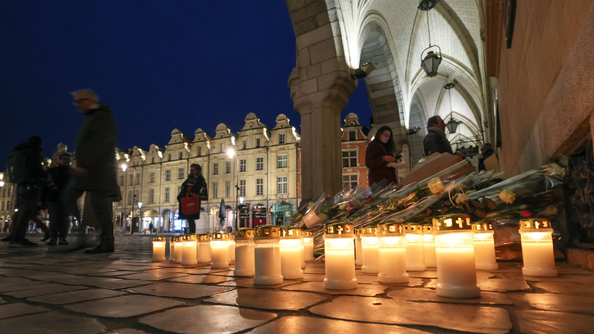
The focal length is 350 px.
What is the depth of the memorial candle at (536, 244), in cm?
220.7
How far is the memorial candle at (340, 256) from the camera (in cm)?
193.8
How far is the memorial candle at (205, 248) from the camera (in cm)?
356.4
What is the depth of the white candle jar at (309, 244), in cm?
368.8
